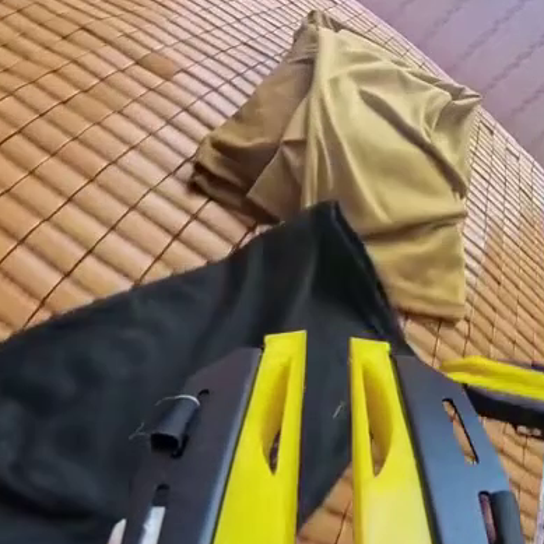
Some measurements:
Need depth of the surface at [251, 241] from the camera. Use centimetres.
About 29.3 cm.
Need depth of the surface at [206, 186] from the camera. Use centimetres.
About 31.3 cm.
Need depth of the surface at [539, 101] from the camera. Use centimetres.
About 108.9 cm.
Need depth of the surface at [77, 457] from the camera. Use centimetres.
About 18.7 cm.
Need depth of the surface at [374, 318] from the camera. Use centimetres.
About 29.8 cm.
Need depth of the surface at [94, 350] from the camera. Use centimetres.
About 21.8 cm.
